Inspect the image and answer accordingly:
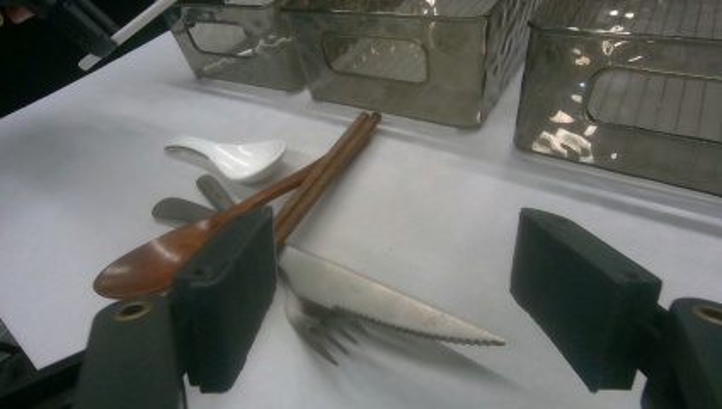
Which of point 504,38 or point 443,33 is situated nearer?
point 443,33

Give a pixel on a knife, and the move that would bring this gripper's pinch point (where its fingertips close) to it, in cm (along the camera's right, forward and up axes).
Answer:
(383, 307), offset (0.1, 4.6, -3.7)

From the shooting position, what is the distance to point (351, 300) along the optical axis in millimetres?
165

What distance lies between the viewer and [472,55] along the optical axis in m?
0.218

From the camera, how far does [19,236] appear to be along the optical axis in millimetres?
266

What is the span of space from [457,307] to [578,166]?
0.118 m

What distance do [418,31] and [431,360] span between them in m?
0.182

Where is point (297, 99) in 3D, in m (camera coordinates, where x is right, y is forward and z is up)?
(-0.056, 0.328, 0.093)

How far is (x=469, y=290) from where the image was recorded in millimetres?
176

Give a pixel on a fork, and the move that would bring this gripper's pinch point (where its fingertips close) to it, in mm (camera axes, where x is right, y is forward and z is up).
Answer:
[319, 328], offset (-28, 60, -51)

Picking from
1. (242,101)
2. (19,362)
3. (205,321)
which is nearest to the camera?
(205,321)

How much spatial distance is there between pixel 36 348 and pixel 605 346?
25.9 cm

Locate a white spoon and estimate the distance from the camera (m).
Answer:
(230, 155), 0.266 m

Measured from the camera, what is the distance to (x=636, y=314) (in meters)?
0.066

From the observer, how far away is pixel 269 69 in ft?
1.067

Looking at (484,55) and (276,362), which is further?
(484,55)

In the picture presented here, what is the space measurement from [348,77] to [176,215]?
0.156 metres

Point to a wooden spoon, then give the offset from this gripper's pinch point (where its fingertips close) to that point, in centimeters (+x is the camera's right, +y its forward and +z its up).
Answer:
(160, 251), offset (-11.2, 7.8, -1.7)

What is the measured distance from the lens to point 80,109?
0.395 meters

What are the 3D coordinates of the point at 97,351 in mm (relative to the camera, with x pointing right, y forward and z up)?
(-39, 54, -22)

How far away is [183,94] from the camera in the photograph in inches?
14.81
